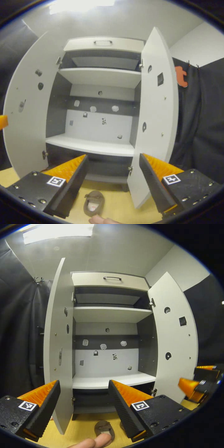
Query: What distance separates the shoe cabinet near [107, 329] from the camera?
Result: 0.723 m
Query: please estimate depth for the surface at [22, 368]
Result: 0.450 m
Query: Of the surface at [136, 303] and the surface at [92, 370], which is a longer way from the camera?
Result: The surface at [136, 303]
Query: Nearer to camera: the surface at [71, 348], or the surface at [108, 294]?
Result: The surface at [71, 348]
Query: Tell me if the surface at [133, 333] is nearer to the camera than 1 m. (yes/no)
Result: Yes
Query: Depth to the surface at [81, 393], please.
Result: 0.585 m
